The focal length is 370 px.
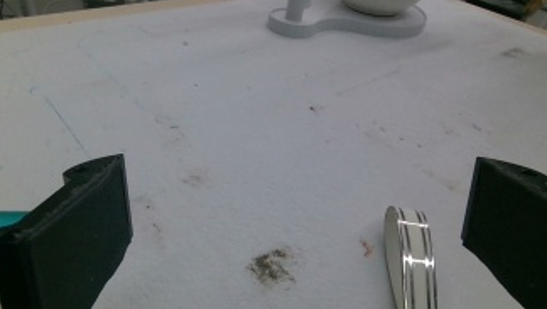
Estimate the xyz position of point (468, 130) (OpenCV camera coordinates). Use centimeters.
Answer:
(16.7, -2.0, 31.9)

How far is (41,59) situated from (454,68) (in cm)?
42.5

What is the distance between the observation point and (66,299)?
0.206 ft

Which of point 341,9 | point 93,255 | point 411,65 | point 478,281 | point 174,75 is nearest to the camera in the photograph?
point 93,255

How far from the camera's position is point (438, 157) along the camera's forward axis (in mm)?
282

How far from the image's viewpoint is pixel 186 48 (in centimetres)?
36.2

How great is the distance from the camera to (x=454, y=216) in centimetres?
23.5

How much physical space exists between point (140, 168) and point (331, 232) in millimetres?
122

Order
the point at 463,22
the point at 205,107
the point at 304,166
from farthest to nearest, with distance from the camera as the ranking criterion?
the point at 463,22 → the point at 205,107 → the point at 304,166

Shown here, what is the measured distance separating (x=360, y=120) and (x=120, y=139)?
0.186 m

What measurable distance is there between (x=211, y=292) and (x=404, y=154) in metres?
0.179

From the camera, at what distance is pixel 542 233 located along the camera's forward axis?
0.075m

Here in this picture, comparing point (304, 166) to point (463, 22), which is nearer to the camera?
point (304, 166)

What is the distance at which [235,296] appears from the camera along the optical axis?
6.73 inches

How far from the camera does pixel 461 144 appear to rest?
0.302 meters

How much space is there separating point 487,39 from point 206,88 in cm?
43.3

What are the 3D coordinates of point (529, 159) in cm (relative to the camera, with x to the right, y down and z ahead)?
(20.5, 0.4, 30.0)

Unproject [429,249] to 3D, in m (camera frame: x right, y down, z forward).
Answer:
(0.078, 0.047, 0.186)

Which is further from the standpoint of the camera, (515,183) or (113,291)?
(113,291)

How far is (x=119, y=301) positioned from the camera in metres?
0.160

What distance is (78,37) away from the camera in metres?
0.348

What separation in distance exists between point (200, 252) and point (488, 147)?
250 mm
